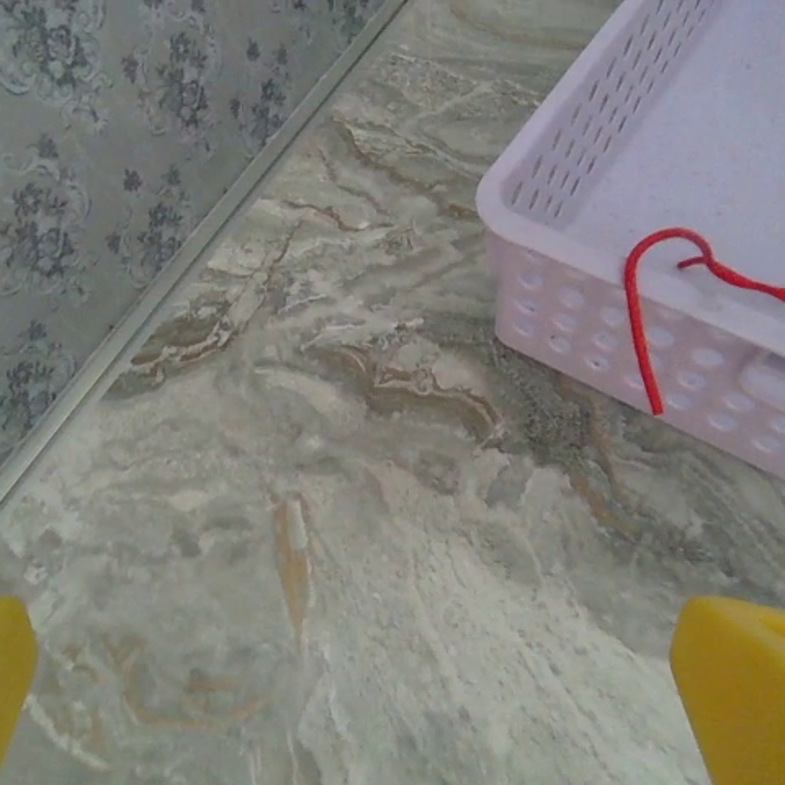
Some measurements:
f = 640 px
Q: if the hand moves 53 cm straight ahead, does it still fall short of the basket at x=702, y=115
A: no
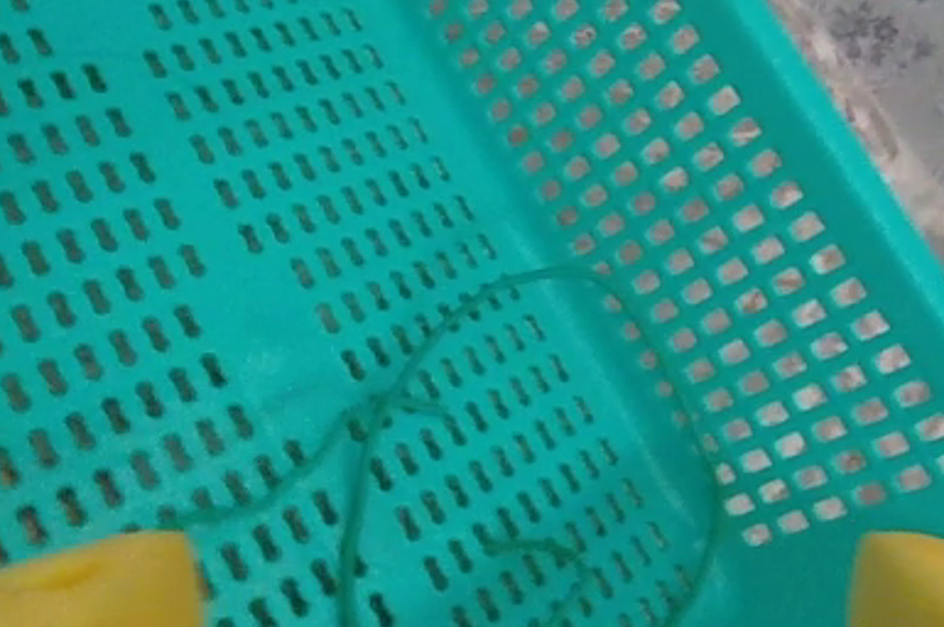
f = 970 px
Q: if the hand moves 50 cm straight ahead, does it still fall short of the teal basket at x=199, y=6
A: no
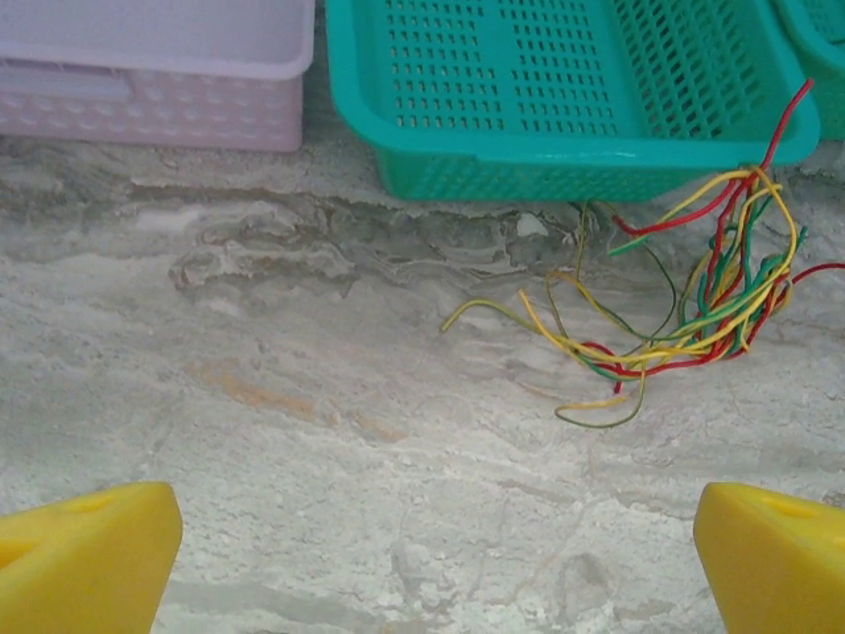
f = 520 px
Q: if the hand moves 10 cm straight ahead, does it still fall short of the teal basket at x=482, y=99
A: yes
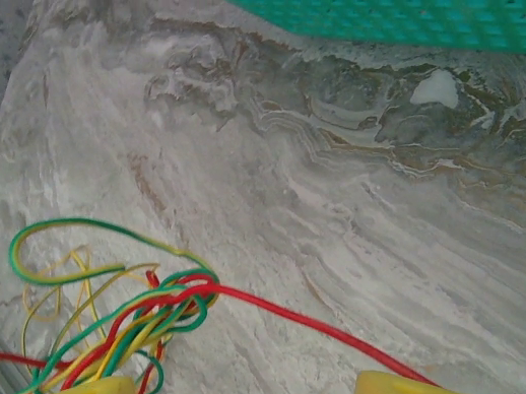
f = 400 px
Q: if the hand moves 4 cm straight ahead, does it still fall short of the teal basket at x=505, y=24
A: yes
